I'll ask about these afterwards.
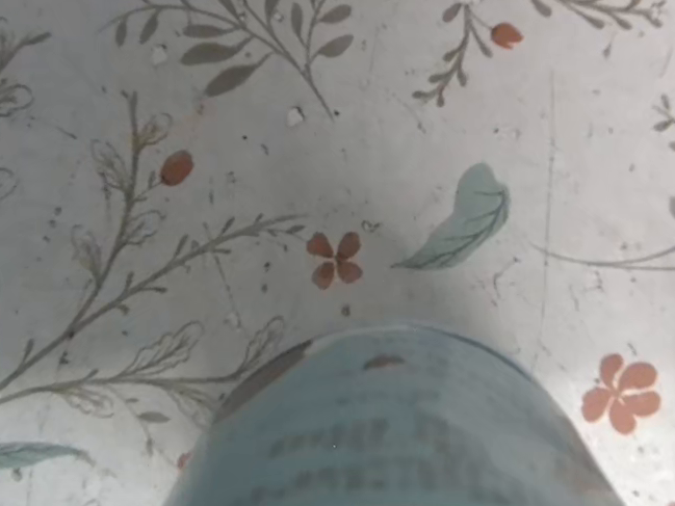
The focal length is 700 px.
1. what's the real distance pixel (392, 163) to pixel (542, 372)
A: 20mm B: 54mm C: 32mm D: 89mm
B
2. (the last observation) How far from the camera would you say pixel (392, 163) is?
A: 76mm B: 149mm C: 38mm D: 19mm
B
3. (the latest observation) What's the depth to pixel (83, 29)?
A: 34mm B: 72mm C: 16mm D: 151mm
D
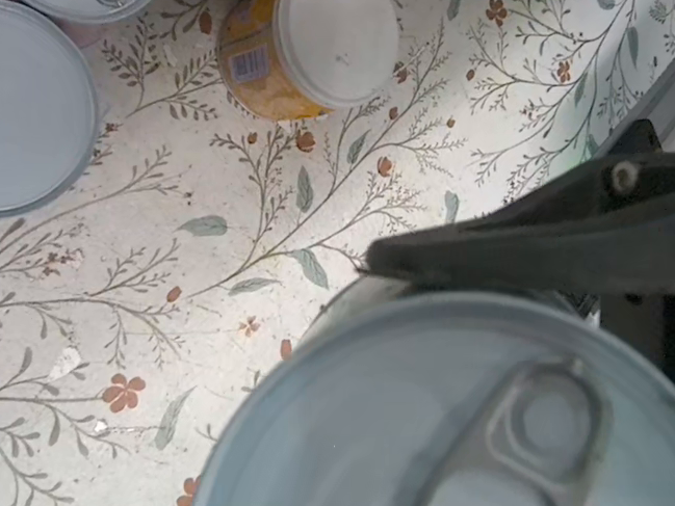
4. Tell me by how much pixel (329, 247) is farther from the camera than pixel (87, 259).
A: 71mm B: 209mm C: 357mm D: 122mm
A
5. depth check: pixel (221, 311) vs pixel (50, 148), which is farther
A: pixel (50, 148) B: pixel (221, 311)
B
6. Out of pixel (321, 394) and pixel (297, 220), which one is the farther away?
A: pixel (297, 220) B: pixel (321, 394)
A
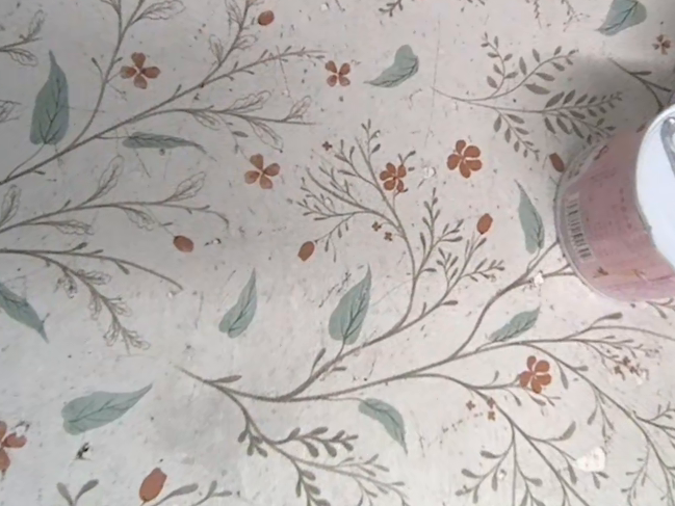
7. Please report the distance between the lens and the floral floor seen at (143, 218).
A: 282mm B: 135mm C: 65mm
A
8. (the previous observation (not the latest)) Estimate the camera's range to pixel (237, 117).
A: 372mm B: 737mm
A
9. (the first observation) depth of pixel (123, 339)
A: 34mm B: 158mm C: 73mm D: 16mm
B
